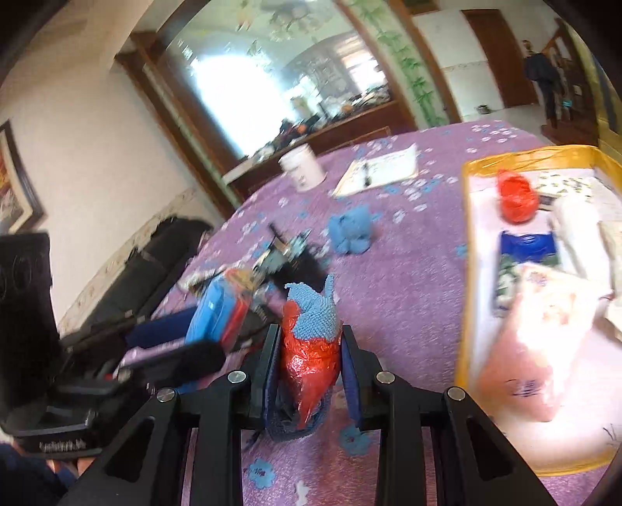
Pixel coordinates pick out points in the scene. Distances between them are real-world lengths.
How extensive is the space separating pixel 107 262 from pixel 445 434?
1746mm

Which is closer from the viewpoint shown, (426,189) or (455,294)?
(455,294)

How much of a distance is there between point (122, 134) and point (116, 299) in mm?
1247

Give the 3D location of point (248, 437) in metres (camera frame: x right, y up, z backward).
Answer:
(-0.048, -0.138, -0.157)

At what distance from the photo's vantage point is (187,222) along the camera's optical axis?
1.52 meters

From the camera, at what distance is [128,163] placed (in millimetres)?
1272

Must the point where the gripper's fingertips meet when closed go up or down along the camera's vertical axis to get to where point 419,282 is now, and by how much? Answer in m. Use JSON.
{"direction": "up", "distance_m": 0.024}

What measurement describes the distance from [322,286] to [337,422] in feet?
0.50

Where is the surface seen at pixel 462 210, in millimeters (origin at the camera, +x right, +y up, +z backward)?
(187, 71, -238)

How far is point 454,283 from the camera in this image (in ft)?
0.58

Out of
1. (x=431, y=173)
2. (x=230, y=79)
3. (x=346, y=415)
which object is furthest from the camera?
(x=230, y=79)

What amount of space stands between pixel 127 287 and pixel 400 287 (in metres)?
1.47

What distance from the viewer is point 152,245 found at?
133.8 cm

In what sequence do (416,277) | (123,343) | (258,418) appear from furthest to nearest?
1. (416,277)
2. (123,343)
3. (258,418)

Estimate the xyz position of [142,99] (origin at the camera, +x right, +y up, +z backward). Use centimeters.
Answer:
(-130.8, 134.8, -118.7)

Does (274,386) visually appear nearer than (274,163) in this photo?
Yes

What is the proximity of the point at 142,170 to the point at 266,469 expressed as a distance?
1960 millimetres

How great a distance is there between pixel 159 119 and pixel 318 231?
1.82 metres

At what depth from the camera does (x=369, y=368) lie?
0.275 ft

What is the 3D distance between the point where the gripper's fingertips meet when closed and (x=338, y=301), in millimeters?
113

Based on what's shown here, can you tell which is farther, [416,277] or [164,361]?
[416,277]

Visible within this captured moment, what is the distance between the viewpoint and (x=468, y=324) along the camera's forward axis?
10.7cm

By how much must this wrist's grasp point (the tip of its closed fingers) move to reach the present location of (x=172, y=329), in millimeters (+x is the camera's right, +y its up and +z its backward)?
(-87, -2, -2)

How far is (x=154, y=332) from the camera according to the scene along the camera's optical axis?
0.412ft

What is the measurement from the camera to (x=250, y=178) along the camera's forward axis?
4.808 feet

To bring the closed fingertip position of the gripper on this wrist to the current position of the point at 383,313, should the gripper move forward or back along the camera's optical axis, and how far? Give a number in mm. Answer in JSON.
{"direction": "forward", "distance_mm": 68}

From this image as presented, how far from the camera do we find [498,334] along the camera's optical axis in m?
0.12
